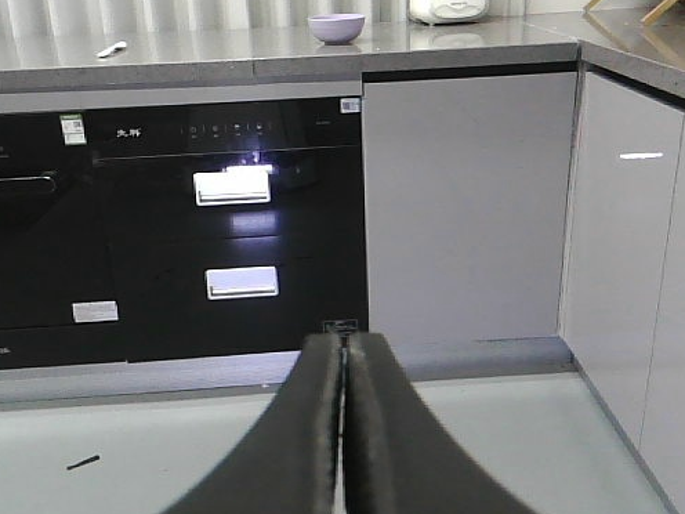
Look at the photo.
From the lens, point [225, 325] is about 1.66 m away.
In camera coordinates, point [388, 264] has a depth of 1.59 m.
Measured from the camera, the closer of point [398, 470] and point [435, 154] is point [398, 470].
